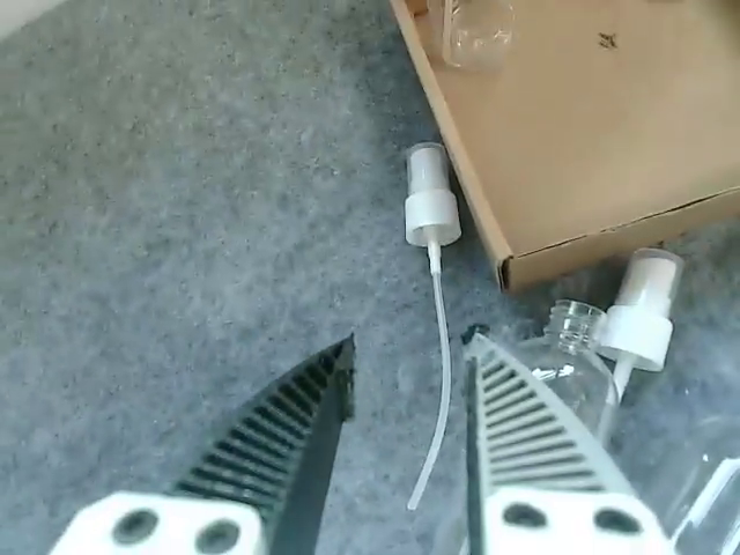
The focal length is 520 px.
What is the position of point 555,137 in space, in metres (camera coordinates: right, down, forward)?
(0.080, -0.060, 0.225)

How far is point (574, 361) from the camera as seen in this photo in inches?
7.03

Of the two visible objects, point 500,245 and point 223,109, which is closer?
point 500,245

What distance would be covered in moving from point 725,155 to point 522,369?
156 mm

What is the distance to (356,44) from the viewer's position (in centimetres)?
26.7

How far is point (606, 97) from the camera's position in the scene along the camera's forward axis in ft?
0.73

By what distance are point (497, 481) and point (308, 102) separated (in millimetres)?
225

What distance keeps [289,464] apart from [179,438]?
16.6 cm

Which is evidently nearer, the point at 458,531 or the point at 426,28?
the point at 458,531

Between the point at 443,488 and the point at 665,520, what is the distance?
0.08m

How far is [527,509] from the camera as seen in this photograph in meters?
0.07

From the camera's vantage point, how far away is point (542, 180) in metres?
0.22

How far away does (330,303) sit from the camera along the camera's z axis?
233mm

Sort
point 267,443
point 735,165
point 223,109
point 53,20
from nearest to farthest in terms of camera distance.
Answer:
1. point 267,443
2. point 735,165
3. point 223,109
4. point 53,20

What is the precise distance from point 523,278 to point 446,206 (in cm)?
4.2

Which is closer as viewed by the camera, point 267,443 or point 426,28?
point 267,443

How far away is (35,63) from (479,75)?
278mm

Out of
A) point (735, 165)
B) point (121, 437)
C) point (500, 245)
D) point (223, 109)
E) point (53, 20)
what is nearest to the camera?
point (500, 245)

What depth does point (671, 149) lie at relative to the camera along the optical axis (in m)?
0.21

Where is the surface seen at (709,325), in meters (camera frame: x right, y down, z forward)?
(0.125, 0.018, 0.192)

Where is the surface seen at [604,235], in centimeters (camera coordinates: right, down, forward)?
(7.8, -1.4, 17.5)

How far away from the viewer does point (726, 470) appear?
0.586 feet

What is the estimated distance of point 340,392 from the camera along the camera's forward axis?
0.12 meters
